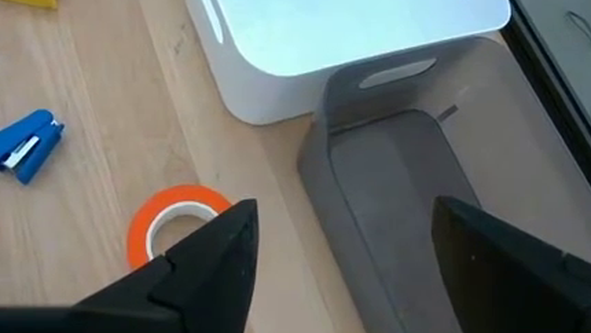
1. To make the centring error on the stapler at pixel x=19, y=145 worse, should the camera be rotated left or right?
right
2. Working right-to-left across the frame, which of the stapler and the orange tape roll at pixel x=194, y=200 gets handled last, the stapler or the orange tape roll?
the stapler
3. Sweeping a ruler's edge top-to-bottom across the picture, which object does it meet first, the stapler or the orange tape roll?
the stapler
4. From the camera's perspective, if the gripper moves sideways to knock the orange tape roll aside, is the gripper side closest to the orange tape roll its right or left?
left
5. If y grows downward from the top of the photo, does the orange tape roll have a smaller y than the stapler?
no
